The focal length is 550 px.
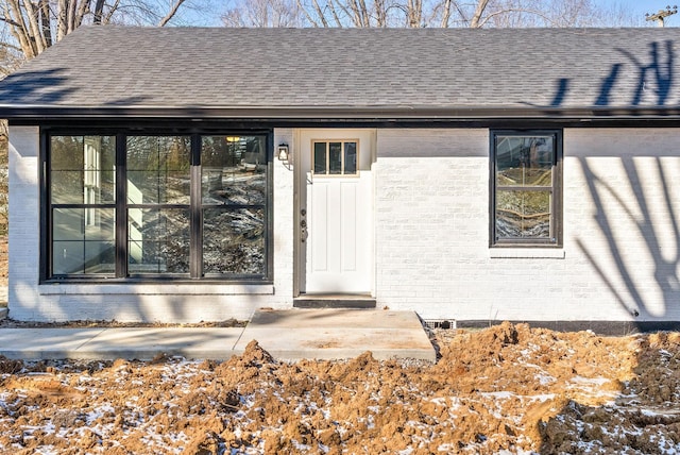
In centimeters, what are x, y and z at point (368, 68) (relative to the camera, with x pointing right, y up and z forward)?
(41, 231, 798)

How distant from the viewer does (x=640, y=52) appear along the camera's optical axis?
27.6 ft

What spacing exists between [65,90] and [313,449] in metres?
5.71

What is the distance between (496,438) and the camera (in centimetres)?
379

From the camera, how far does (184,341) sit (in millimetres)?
5734

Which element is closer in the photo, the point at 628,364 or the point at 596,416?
the point at 596,416

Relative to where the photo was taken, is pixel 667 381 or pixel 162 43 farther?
pixel 162 43

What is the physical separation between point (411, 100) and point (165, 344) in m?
4.08

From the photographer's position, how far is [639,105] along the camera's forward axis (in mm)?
6582

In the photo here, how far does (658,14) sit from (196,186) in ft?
33.0

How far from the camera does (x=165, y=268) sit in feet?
23.4

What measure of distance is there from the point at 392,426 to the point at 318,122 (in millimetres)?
4119

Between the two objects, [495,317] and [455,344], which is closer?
[455,344]

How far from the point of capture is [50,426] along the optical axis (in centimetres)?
377

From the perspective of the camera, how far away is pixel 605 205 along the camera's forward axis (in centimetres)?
693

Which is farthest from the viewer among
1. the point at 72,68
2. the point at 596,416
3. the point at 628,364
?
the point at 72,68

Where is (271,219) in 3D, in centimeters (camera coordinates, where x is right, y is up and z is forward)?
(-88, 10, 707)

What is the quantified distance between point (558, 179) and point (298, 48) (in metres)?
4.55

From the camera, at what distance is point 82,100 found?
22.2ft

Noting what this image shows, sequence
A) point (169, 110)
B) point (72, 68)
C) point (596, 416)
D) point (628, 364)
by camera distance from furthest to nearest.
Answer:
point (72, 68), point (169, 110), point (628, 364), point (596, 416)

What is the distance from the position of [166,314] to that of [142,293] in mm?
386

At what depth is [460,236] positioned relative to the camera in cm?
700

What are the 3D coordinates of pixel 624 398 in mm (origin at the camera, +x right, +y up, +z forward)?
(2354, -1412, 4551)
